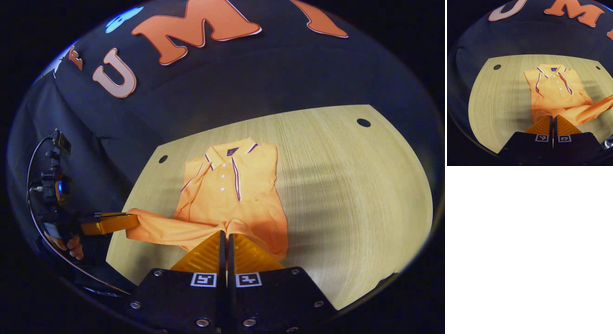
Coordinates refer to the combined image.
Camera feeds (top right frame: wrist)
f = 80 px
[INFO] the orange polo shirt located at 555,92 depth estimate: 32.7 centimetres
[INFO] estimated 3D distance, the wooden table located at 498,103 to the orange polo shirt located at 555,92: 27.8 centimetres
[INFO] farther from viewpoint the wooden table located at 498,103 vs the surface at 578,38: the surface at 578,38
[INFO] point-to-point distance the surface at 553,123–the surface at 572,106: 22.4 centimetres
[INFO] the surface at 547,69 camera range: 43.3 centimetres
[INFO] the surface at 553,123 depth from viewpoint: 10.3 centimetres
[INFO] the surface at 548,41 depth: 43.6 centimetres
[INFO] farther target (the surface at 521,44, the surface at 572,106): the surface at 521,44
